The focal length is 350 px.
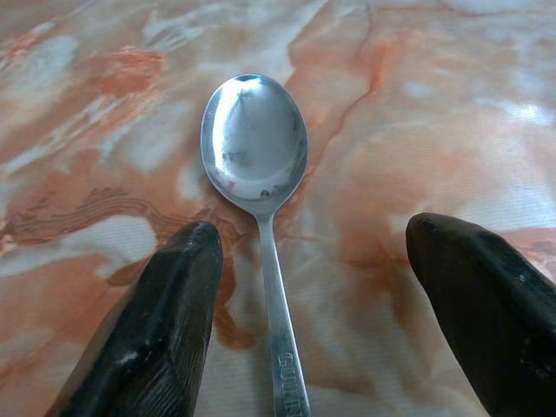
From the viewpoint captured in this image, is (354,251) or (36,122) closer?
(354,251)

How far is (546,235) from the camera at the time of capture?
4.40 inches

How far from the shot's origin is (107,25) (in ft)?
0.714

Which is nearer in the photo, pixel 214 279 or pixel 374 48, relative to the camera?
pixel 214 279

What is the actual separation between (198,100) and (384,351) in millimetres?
134

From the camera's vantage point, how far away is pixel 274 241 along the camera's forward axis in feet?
0.382

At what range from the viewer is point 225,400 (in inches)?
3.70

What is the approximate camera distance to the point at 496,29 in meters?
0.176

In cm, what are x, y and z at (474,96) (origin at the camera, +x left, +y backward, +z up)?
(-8.5, -15.0, 4.8)

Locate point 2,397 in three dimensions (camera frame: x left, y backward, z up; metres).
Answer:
(0.081, -0.102, -0.055)

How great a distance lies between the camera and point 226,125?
0.133m

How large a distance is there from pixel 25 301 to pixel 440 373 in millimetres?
132

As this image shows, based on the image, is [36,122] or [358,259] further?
[36,122]

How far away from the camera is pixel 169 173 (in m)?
0.143

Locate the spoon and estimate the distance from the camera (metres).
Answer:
[258,174], 0.129 metres

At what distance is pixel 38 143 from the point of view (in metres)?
0.162

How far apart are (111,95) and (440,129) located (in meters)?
0.157

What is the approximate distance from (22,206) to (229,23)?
0.480 ft
